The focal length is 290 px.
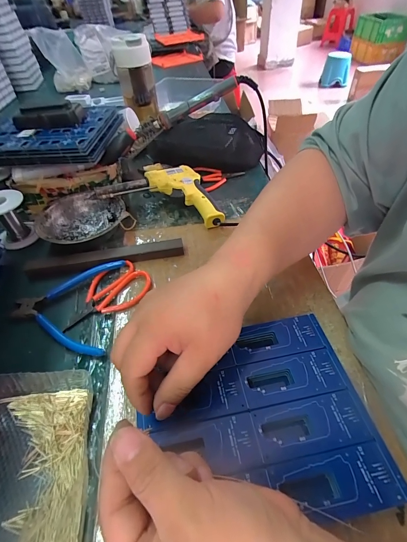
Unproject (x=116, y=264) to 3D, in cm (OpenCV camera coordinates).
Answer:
(-11.6, -0.8, 38.6)

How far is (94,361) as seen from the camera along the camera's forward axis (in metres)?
0.31

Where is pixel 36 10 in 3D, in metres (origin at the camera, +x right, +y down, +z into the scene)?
(-0.753, -1.179, 1.308)

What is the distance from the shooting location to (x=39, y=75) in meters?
1.07

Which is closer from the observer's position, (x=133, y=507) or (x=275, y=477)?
(x=133, y=507)

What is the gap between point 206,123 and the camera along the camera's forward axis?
62.3 centimetres

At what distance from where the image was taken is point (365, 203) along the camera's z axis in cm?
31.8

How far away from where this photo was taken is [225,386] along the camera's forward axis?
10.46 inches

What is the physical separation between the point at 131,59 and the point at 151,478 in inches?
28.83

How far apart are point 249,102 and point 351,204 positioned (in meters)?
1.34

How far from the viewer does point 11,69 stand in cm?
93.8

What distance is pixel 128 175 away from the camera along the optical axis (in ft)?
1.79

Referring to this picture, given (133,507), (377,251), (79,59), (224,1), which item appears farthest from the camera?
(224,1)

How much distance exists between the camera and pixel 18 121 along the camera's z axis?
1.493ft

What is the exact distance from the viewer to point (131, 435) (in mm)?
170

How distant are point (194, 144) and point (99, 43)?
68.8cm

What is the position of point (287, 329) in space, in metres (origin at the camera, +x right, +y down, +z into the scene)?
(0.088, 0.061, 0.303)

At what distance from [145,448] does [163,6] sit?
1683 millimetres

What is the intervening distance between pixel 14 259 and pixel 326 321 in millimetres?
443

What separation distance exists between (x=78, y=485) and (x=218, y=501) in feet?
0.49

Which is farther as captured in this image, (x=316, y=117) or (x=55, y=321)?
(x=316, y=117)

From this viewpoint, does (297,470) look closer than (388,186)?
Yes

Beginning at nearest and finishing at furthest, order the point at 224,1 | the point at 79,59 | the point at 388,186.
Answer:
the point at 388,186
the point at 79,59
the point at 224,1
